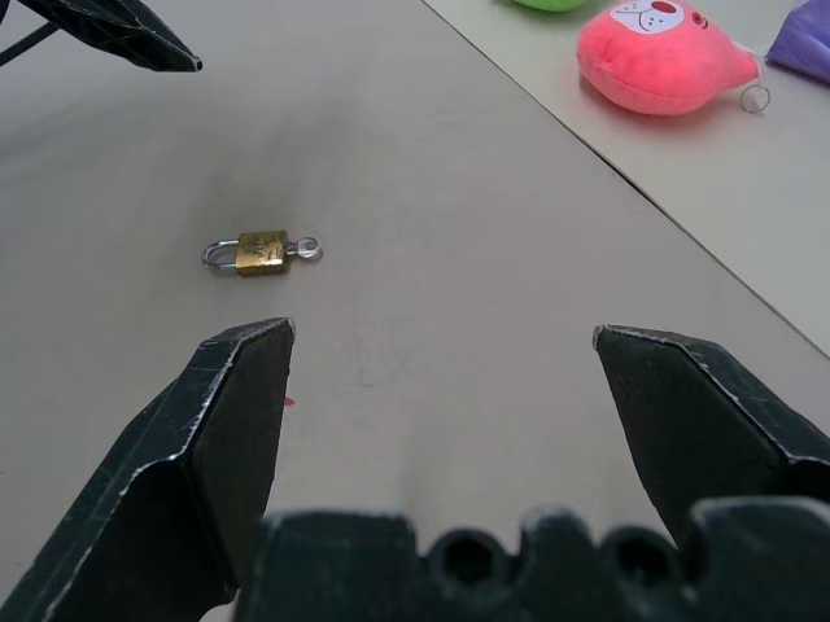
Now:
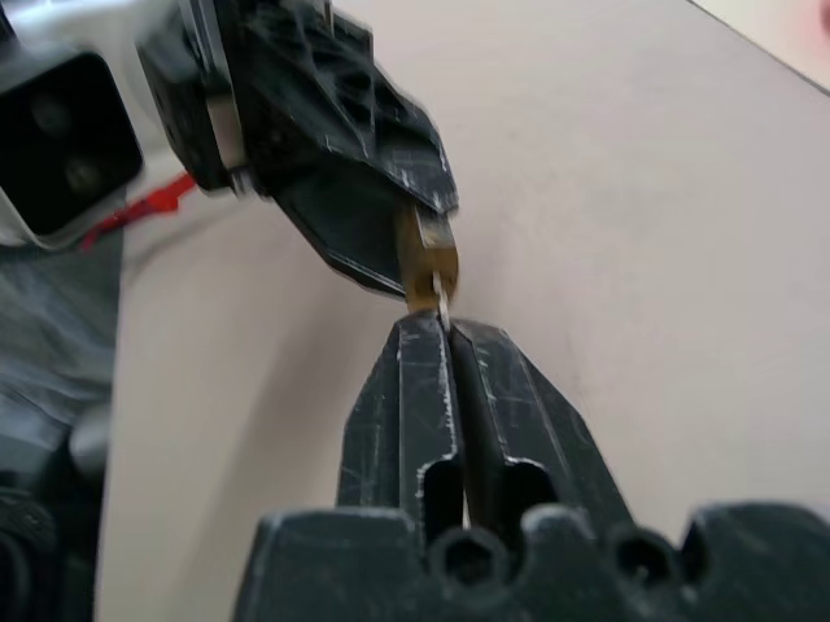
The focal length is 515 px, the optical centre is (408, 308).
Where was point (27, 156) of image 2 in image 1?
out of view
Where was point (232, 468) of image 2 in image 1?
out of view
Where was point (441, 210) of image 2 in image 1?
moved
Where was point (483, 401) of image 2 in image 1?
on the gripper
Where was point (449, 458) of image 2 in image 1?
on the gripper
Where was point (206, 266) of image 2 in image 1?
out of view
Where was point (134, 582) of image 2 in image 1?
out of view
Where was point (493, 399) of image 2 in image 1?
on the gripper
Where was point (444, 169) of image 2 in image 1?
moved
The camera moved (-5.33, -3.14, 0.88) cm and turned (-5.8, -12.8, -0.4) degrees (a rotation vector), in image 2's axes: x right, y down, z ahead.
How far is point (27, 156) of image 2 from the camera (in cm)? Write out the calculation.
In image 1: out of view, so can't triangulate
Estimated depth ≈ 11.6 cm
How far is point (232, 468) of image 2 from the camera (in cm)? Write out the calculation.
In image 1: out of view, so can't triangulate
Estimated depth ≈ 22.3 cm
